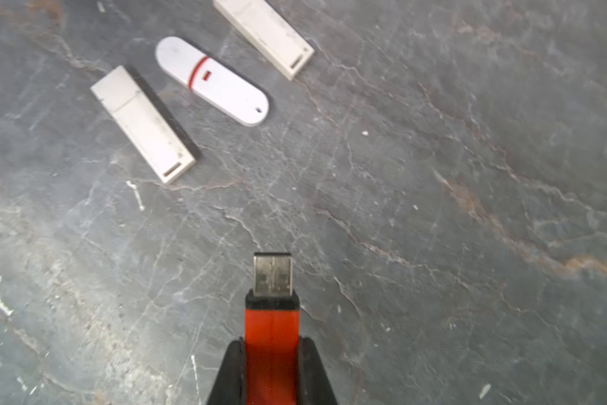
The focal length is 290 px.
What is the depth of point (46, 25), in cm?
14.6
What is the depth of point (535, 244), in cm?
16.6
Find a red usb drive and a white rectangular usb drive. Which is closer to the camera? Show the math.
Red usb drive: at (273, 307), depth ≈ 8.7 cm
White rectangular usb drive: at (117, 92), depth ≈ 14.0 cm
Comparison: 8.7 < 14.0
Answer: red usb drive
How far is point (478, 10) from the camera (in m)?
0.17
